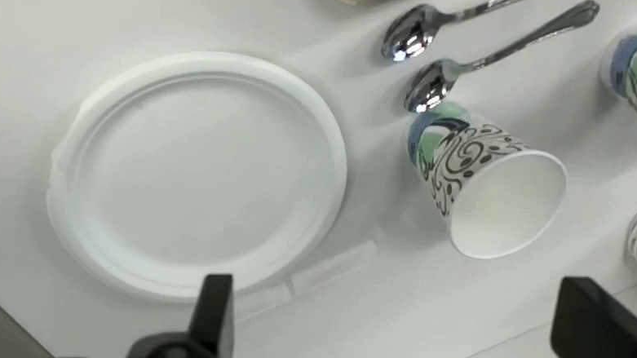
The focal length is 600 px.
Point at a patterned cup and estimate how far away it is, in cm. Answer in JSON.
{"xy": [494, 182], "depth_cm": 39.5}
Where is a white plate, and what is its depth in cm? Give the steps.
Pixel: (201, 167)
Edges: (47, 206), (344, 145)
Size in pixels = √((344 - 47)² + (206 - 145)²) = 303 px
Actual size ≈ 23.0 cm
Depth = focal length × actual size / size in pixels = 600 × 23.0 / 303 = 45.5 cm
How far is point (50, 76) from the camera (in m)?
0.392
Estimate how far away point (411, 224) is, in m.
0.551
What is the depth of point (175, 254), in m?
0.507
